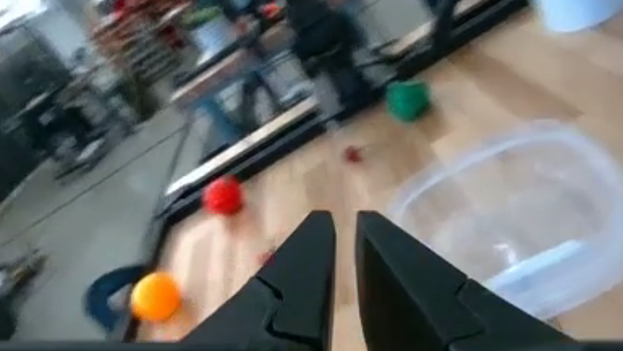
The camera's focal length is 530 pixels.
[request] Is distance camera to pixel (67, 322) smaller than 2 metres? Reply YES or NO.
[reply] NO
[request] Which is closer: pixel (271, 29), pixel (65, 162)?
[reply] Pixel (271, 29)
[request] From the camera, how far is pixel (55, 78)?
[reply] 4.72 metres
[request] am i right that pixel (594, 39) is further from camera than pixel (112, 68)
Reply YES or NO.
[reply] NO
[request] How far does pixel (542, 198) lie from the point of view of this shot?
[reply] 0.42 metres
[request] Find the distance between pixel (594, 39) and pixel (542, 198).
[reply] 0.25 metres
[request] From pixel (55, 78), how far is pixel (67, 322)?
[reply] 2.60 metres
